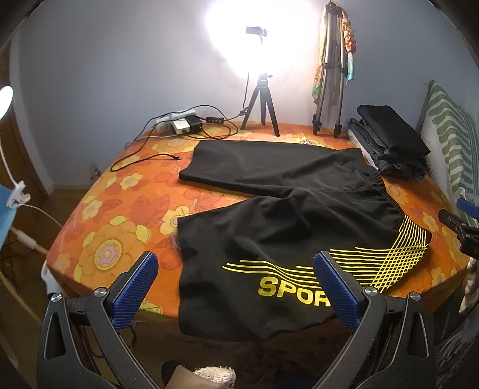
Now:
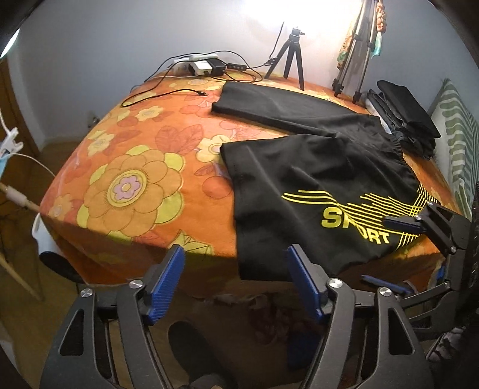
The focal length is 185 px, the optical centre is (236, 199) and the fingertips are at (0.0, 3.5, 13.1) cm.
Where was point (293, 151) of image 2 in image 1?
[241, 219]
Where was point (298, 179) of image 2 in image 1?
[239, 249]
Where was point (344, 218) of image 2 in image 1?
[279, 288]
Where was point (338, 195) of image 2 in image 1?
[286, 259]
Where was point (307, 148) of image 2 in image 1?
[259, 212]
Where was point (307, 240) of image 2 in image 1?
[238, 309]
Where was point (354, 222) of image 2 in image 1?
[296, 288]
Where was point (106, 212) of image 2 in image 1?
[93, 273]
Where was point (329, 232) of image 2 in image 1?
[264, 300]
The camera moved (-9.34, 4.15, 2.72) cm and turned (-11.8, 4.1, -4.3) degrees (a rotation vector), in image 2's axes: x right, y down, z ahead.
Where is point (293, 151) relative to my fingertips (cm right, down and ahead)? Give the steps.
Same point in image 1: (241, 219)
Lens distortion: small
Without the rotation = (241, 219) rotated by (11.8, -4.1, 4.3) degrees = (228, 181)
Disparity in x = 228 - 293 = -65 px
Pixels from centre = 228 - 236 = -8 px
Depth = (focal length * move right - pixels from centre * move ahead) / disparity = (185 * (-9.34) - (-8) * 2.72) / (-65) = (-1727.9 - (-21.76)) / (-65) = -1706.14 / (-65) = 26.2 cm
Right of the camera ≈ 8.5 cm
Down from the camera ≈ -7.2 cm
From the fingertips = (right, down, depth) - fingertips = (8.5, -7.2, 26.2) - (0.0, 3.5, 13.1) = (8.5, -10.7, 13.1) cm
Is that point where the fingertips would close? no
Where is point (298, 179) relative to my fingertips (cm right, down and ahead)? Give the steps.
Same point in image 1: (239, 249)
Lens distortion: small
Without the rotation = (239, 249) rotated by (11.8, -4.1, 4.3) degrees = (224, 209)
Disparity in x = 224 - 298 = -74 px
Pixels from centre = 224 - 236 = -12 px
Depth = (focal length * move right - pixels from centre * move ahead) / disparity = (185 * (-9.34) - (-12) * 2.72) / (-74) = (-1727.9 - (-32.64)) / (-74) = -1695.26 / (-74) = 22.9 cm
Right of the camera ≈ 7.9 cm
Down from the camera ≈ -2.6 cm
From the fingertips = (right, down, depth) - fingertips = (7.9, -2.6, 22.9) - (0.0, 3.5, 13.1) = (7.9, -6.1, 9.8) cm
Is that point where the fingertips would close? no
